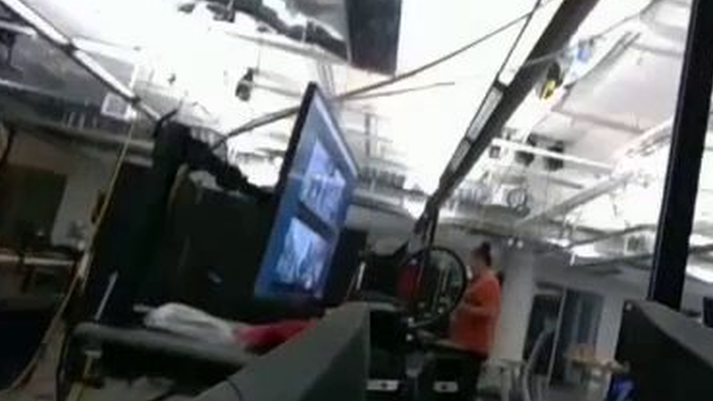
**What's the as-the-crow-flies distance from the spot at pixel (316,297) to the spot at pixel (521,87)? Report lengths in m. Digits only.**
2.50

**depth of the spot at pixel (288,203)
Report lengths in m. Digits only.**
1.19

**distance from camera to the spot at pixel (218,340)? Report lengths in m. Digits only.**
1.21

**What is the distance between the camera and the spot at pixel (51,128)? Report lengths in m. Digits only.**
5.46

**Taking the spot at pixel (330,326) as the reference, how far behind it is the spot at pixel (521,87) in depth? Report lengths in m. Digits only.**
3.60

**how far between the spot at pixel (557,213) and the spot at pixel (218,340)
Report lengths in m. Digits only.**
4.64

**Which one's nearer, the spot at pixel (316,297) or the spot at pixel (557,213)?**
spot at pixel (316,297)

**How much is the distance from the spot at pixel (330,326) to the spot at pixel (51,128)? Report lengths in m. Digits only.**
5.93

